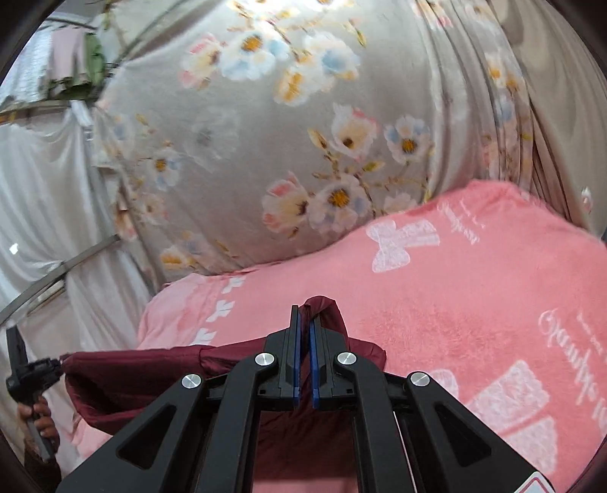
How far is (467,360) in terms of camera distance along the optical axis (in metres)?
0.262

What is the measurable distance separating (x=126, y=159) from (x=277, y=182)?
2.134 ft

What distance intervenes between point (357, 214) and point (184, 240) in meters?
0.691

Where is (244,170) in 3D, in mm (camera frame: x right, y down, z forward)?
(-188, -266, 691)

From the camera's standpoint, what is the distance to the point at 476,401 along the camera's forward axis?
201 mm

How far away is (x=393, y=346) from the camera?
0.363 meters

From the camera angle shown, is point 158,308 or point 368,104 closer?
point 368,104

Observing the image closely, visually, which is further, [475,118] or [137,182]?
[137,182]

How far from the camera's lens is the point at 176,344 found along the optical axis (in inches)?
26.63

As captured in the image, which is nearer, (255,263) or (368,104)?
(368,104)

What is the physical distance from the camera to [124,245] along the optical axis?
0.794 metres

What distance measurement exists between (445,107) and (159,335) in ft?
4.235

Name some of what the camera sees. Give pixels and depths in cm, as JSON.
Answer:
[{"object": "pink fluffy blanket", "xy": [455, 303], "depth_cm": 37.2}]

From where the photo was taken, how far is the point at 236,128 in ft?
2.052

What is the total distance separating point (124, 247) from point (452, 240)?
120.9cm

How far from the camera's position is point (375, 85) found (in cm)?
56.1

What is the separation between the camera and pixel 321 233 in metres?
0.828

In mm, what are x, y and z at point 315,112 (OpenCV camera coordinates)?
(33, -429, 612)
